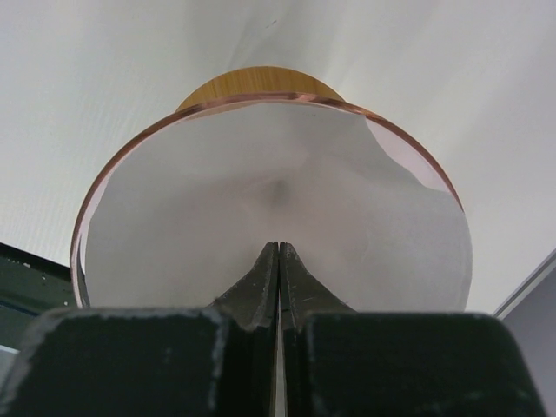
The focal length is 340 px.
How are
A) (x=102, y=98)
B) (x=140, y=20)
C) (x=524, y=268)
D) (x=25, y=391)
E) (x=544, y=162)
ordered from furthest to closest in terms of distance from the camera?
(x=524, y=268) > (x=544, y=162) > (x=102, y=98) > (x=140, y=20) > (x=25, y=391)

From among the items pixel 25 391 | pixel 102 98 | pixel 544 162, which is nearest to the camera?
pixel 25 391

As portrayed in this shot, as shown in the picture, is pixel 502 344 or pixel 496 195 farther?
pixel 496 195

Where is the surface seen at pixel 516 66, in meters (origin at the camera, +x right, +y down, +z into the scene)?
(0.220, -0.136, 0.315)

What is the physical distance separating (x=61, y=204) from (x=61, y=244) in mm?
47

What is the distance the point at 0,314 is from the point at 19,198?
14.7 cm

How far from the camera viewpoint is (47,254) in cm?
35.7

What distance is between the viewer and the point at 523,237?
395mm

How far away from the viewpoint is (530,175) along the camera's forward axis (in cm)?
36.2

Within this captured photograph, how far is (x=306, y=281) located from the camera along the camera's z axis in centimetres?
9.7

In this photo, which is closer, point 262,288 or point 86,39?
point 262,288

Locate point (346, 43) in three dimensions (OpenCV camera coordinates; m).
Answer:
(0.056, -0.147, 0.297)

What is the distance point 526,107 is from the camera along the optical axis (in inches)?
13.05

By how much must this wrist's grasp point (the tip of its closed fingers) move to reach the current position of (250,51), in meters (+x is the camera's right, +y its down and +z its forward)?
(-0.026, -0.155, 0.144)

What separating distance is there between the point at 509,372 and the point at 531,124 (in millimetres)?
399

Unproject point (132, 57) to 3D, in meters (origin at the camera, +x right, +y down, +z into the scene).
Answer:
(-0.128, -0.131, 0.288)

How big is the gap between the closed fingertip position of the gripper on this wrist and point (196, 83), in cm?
21.3

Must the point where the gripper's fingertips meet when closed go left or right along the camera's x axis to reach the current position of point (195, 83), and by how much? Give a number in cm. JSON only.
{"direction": "left", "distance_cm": 7.5}

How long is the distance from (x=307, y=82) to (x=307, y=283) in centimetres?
11.7

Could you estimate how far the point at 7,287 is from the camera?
365mm

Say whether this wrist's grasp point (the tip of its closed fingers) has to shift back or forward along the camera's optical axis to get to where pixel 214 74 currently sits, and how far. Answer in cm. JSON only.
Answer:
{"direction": "forward", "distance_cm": 14.9}

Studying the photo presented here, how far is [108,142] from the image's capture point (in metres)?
0.316

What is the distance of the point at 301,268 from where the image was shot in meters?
0.108

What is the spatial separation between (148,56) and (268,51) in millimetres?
104

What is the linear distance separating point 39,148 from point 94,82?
85mm

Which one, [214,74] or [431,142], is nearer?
[214,74]

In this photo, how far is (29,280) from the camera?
364 millimetres
